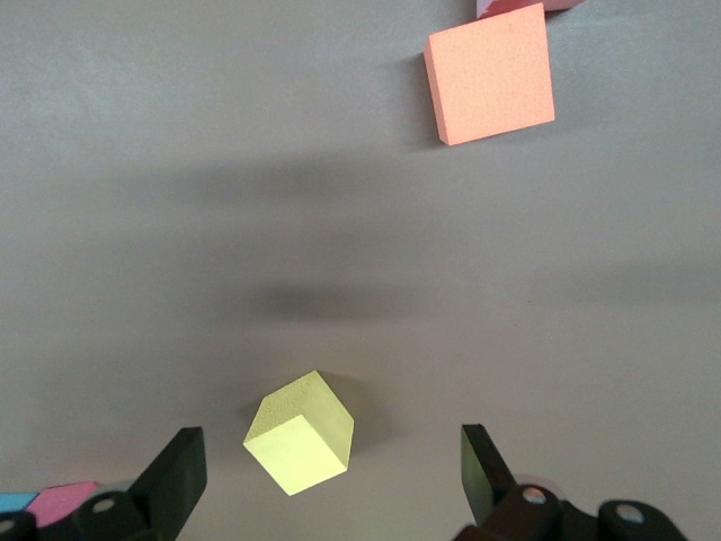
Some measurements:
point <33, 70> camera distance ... 0.314 m
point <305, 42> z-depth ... 0.292 m
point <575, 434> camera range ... 0.380 m
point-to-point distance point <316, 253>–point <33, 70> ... 0.243 m
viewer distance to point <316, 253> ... 0.343 m
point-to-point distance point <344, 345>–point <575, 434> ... 0.218 m
